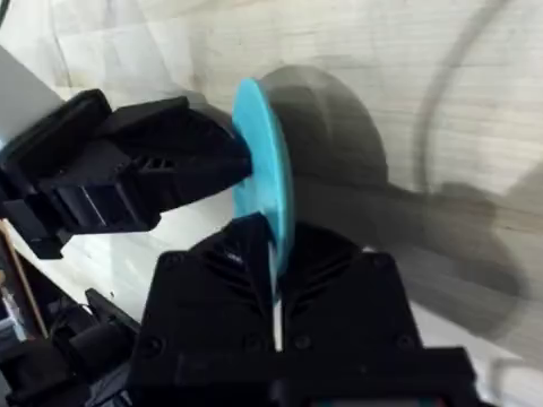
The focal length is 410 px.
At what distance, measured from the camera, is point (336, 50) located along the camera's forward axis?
0.603 ft

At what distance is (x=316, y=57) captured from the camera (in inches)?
7.59

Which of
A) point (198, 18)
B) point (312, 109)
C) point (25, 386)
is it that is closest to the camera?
point (312, 109)

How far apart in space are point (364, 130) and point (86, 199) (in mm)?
141

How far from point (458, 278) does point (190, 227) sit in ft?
0.699

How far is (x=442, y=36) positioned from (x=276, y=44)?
0.276ft

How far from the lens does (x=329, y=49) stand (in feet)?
0.610

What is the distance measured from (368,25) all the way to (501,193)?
0.281 feet

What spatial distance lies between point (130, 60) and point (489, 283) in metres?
0.275

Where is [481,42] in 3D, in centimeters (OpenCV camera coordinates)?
(7.3, -5.6, 14.3)

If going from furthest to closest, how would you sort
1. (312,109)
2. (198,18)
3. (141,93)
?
(141,93) > (198,18) > (312,109)

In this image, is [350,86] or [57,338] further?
[57,338]

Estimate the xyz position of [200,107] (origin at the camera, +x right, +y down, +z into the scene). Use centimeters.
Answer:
(-4.6, -6.2, 26.8)

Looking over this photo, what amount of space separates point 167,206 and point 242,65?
0.088m

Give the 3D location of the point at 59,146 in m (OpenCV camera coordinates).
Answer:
(-0.116, -0.031, 0.226)

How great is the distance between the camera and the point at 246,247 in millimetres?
164

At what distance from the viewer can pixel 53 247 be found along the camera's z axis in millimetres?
231

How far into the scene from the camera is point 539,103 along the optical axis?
13.8 cm

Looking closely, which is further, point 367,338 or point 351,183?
point 351,183

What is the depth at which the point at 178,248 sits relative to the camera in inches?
14.40

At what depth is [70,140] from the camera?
0.766 feet

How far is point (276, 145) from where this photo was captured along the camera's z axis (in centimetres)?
17.4

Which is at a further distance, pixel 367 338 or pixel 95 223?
pixel 95 223
